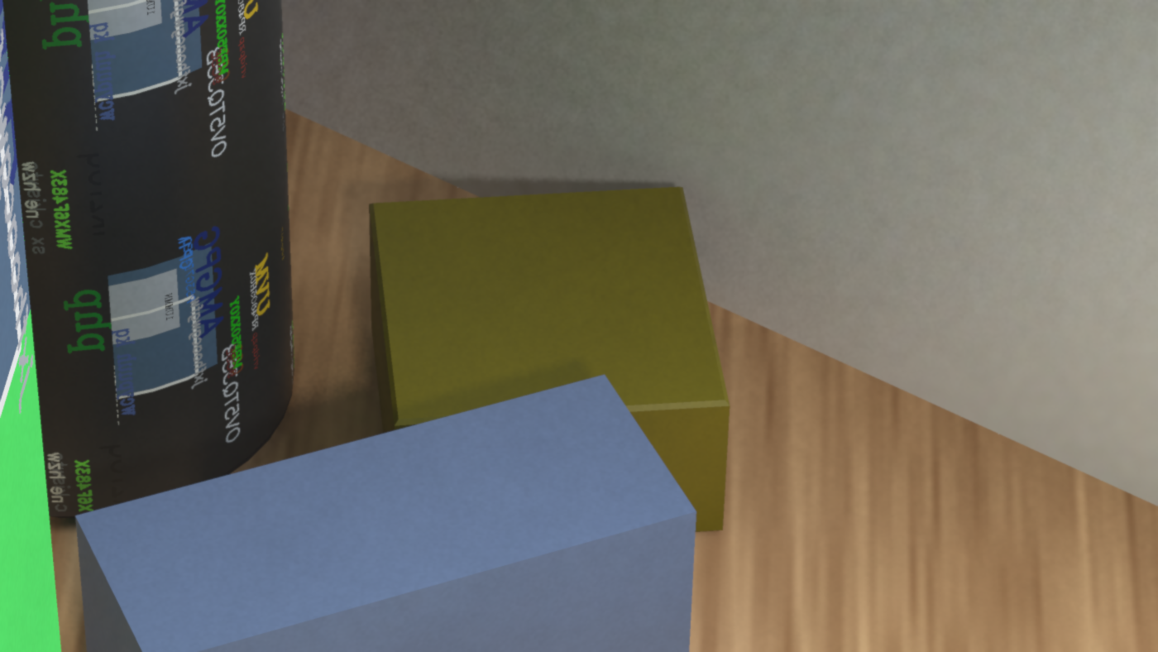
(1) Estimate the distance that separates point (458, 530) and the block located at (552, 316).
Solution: 0.070 m
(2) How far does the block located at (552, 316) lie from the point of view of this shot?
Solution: 0.624 m
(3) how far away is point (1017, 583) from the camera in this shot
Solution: 0.618 m
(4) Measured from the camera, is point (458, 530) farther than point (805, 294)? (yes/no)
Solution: no
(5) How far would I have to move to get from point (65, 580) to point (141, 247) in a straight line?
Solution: 0.059 m
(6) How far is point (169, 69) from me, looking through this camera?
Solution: 0.572 m
